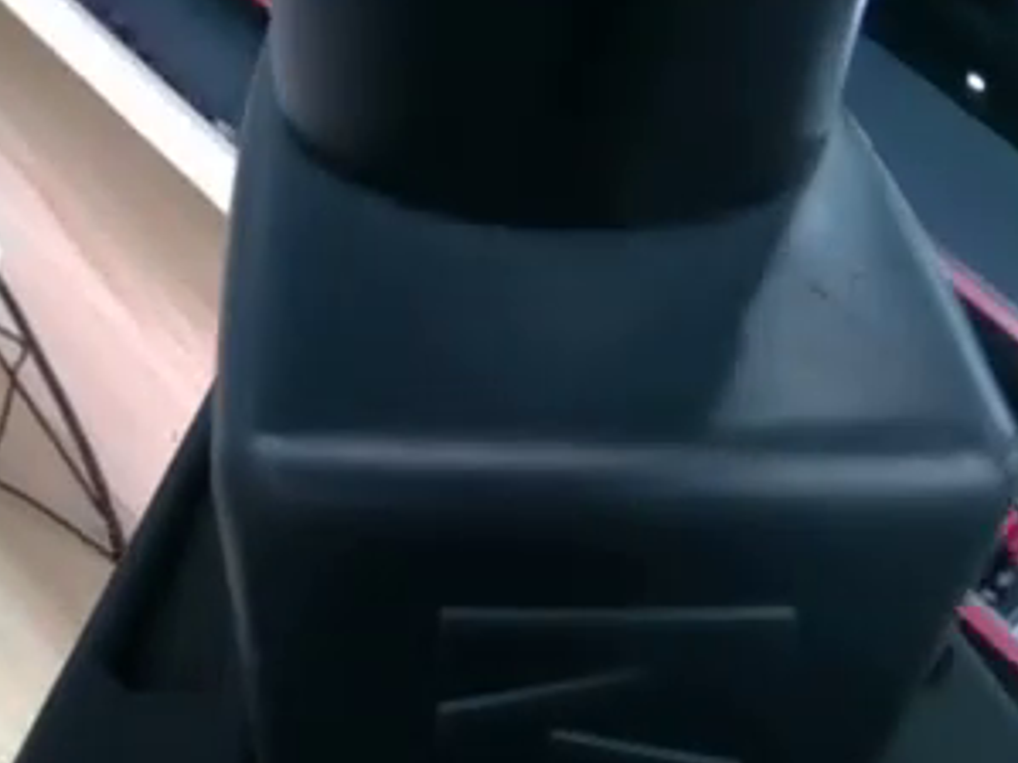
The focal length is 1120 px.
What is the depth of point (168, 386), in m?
0.575
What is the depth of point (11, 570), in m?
0.433
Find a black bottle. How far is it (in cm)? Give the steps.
Location: (617, 451)
Endpoints: (223, 362), (982, 367)
Apparent size = √((982 - 223)² + (367 - 362)²) = 759 px
Physical size ≈ 3.8 cm
Depth = focal length × physical size / apparent size = 1120 × 3.8 / 759 = 5.6 cm
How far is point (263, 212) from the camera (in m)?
0.062
